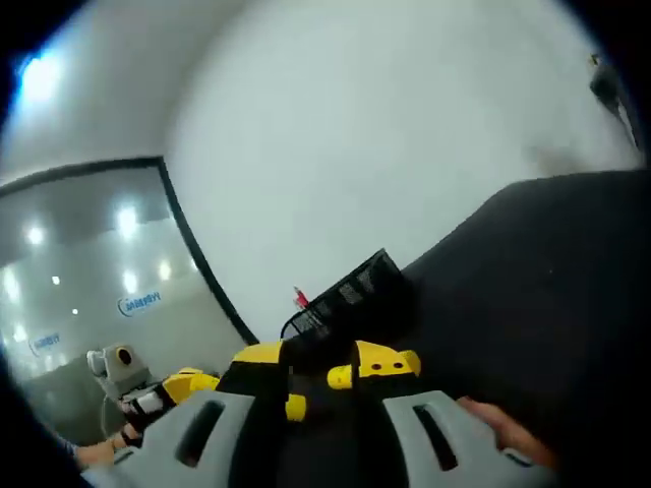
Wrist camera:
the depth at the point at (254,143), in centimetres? Approximately 78.3 centimetres.
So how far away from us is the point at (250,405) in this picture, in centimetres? Approximately 5.2 centimetres.
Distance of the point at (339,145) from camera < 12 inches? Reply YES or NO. NO.
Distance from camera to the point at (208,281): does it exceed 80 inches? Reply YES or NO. NO.
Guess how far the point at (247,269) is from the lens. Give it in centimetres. Approximately 93.6 centimetres.
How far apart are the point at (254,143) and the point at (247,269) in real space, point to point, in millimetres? Approximately 553 millimetres.
